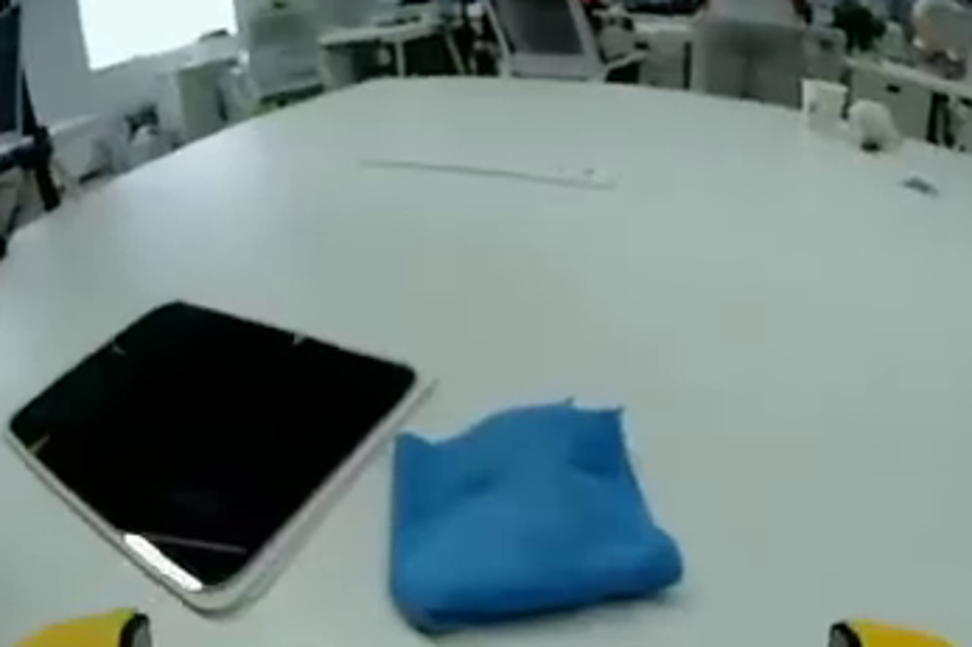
will need to grip the blue cleaning cloth, how wide is it
93 mm
